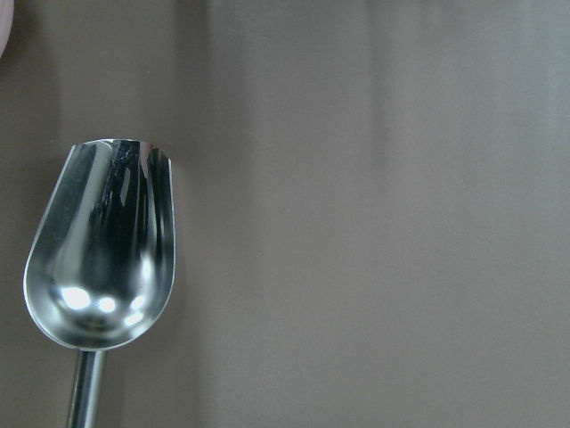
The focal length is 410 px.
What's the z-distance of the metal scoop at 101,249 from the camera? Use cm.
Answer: 27.4 cm, roughly.
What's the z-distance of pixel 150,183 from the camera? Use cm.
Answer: 29.5 cm, roughly.
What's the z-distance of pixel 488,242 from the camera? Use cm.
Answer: 32.7 cm, roughly.
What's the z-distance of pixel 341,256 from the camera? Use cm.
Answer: 32.2 cm, roughly.
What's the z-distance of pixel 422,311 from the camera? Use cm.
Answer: 32.6 cm, roughly.
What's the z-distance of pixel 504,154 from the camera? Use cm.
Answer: 32.5 cm, roughly.
